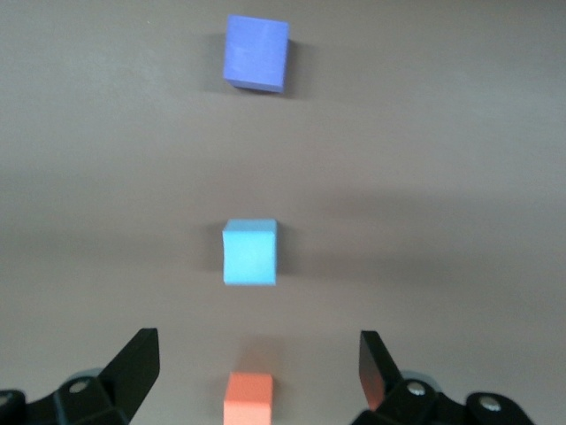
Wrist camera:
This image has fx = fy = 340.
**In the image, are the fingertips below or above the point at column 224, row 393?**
In the image, the fingertips are above the point at column 224, row 393.

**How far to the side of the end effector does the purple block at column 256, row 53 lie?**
Roughly 16 millimetres to the left for the purple block at column 256, row 53.

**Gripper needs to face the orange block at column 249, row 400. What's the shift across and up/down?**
Go 34 millimetres to the left and 219 millimetres down.

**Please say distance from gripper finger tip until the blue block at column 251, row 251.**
Close to 215 millimetres.

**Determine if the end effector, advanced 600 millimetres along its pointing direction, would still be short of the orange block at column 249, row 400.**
no

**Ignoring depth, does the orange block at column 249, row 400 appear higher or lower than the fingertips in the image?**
The orange block at column 249, row 400 is lower in the image.

